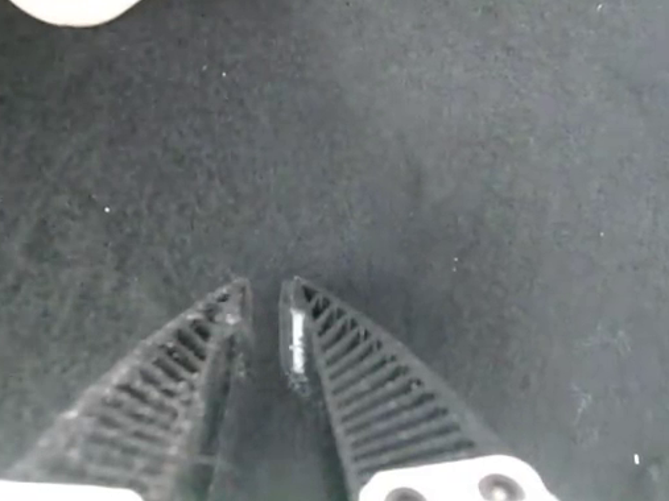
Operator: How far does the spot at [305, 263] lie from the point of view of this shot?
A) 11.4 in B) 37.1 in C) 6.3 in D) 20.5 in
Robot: C) 6.3 in
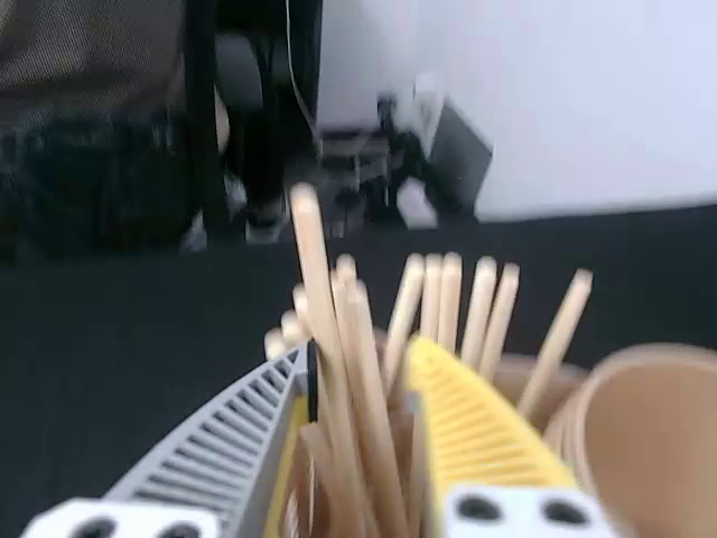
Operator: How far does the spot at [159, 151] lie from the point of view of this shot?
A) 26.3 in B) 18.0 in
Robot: A) 26.3 in
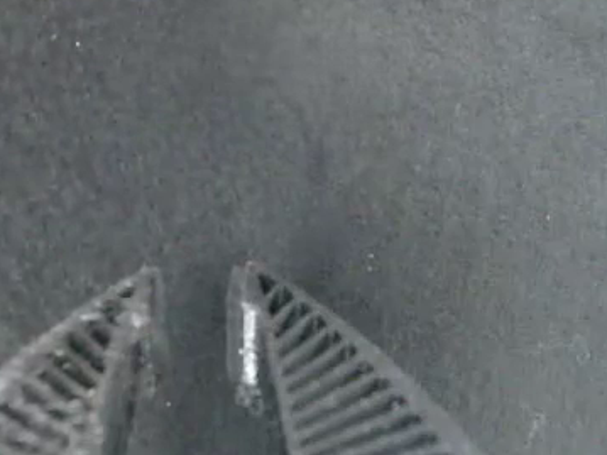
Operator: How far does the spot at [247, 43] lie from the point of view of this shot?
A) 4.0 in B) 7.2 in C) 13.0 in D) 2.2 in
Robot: B) 7.2 in
